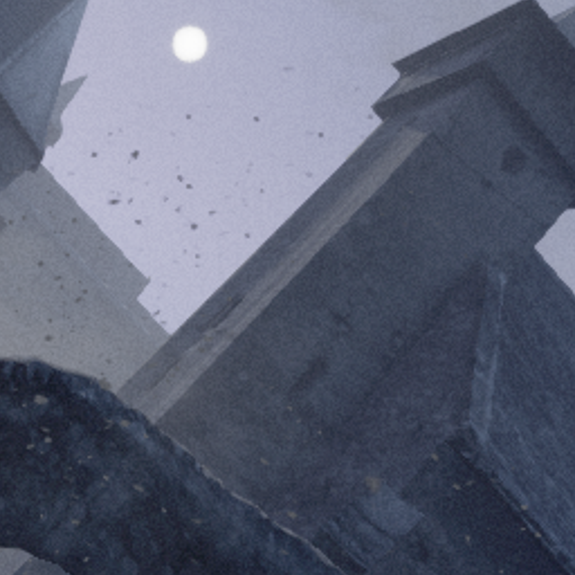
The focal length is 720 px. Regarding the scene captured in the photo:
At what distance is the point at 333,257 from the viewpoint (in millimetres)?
13358

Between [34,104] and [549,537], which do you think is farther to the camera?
[34,104]

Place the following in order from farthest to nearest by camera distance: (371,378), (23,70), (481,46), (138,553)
(23,70) > (481,46) > (371,378) > (138,553)

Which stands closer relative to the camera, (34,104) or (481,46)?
(481,46)

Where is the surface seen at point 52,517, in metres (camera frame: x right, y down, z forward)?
(-1.75, 1.69, 5.34)

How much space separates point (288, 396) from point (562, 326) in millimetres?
6612

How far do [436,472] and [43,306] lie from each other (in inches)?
1011

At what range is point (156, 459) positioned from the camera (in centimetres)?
571

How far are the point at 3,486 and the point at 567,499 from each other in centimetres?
999

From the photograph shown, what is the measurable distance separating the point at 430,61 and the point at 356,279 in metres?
6.95

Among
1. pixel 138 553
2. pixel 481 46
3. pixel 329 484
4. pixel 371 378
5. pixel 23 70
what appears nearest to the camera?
pixel 138 553

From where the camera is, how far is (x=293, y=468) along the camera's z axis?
42.4 ft

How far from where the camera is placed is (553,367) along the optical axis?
49.3 feet

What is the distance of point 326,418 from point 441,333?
2535 millimetres

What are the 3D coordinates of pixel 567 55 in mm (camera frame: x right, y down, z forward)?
(5422, -4728, 15270)

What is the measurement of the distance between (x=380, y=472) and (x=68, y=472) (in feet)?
22.8

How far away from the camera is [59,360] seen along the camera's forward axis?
3215cm

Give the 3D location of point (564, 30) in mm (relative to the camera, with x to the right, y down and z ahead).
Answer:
(5982, -5792, 16880)

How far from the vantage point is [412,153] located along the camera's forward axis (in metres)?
14.1

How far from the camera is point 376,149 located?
16155 millimetres

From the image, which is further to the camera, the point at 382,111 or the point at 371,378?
the point at 382,111

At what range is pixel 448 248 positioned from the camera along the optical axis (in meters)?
14.4

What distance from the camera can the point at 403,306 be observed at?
13946 mm
